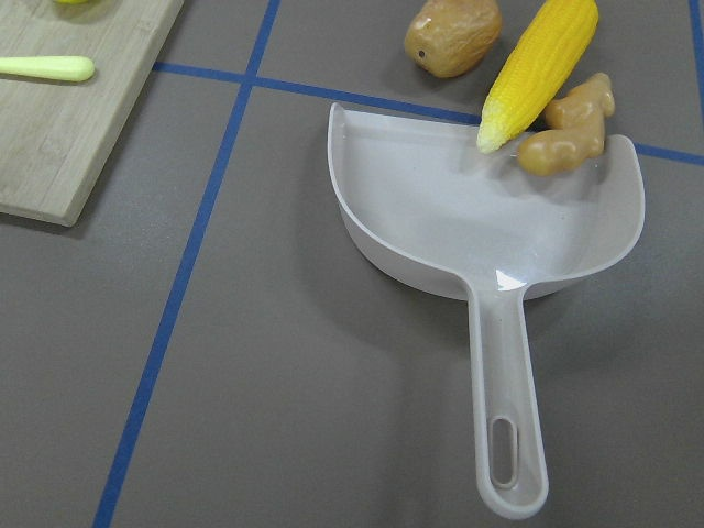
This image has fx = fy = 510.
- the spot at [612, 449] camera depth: 327 millimetres
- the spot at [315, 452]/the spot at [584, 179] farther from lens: the spot at [584, 179]
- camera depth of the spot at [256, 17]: 460 millimetres
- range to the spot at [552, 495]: 315 millimetres
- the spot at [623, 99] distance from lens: 440 millimetres
